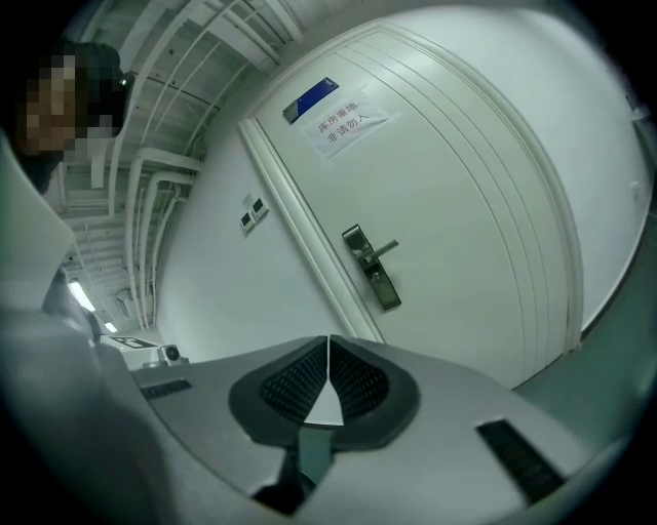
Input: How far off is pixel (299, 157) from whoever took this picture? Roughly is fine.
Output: 58 cm.
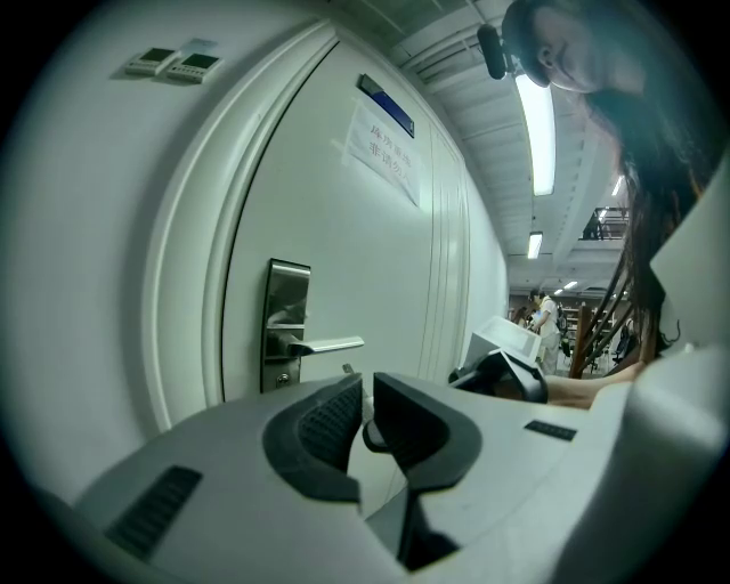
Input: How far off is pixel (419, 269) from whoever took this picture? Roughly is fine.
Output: 53 cm.
